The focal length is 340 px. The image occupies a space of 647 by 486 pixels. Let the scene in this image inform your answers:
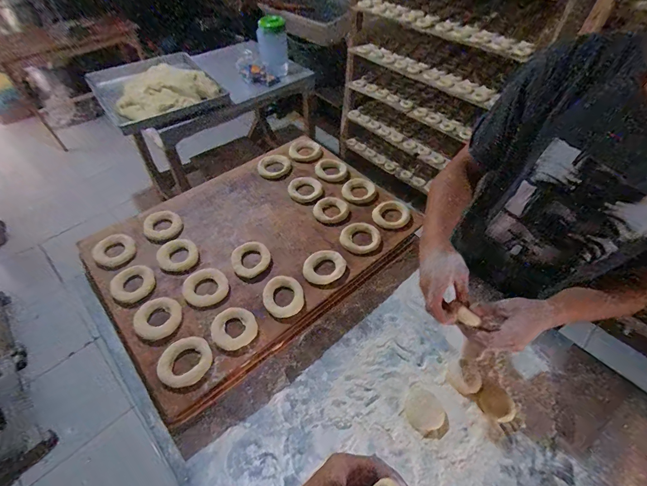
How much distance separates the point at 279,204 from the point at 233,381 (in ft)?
1.244

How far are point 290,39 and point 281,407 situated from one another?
1.736m

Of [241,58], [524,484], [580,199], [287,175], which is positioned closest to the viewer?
[524,484]

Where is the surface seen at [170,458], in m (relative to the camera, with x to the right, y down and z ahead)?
(-0.227, 0.320, 0.502)

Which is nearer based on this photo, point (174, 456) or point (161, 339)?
point (174, 456)

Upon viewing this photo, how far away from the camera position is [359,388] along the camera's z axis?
561 mm

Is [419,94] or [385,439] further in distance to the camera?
[419,94]

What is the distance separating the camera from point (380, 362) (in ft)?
1.935

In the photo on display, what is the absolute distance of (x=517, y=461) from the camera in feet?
1.623

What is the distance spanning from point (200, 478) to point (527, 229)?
66.6 cm

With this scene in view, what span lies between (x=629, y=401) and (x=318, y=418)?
502 mm

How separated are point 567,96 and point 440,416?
1.719ft

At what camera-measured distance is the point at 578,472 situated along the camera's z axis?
1.604ft

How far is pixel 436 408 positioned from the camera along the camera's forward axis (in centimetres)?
53.8

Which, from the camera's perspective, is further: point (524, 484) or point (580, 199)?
point (580, 199)

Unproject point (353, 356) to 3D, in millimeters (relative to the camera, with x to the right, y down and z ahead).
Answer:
(54, 201, 598)

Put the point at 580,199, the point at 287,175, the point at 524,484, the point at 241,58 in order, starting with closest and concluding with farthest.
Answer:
the point at 524,484
the point at 580,199
the point at 287,175
the point at 241,58

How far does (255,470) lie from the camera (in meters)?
0.490

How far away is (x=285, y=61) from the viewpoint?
1.715 meters

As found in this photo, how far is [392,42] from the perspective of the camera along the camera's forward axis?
173.5 centimetres

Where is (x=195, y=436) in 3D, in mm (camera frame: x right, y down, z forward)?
(-196, 296, 516)

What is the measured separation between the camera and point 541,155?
1.754 feet

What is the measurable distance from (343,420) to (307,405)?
0.062 m
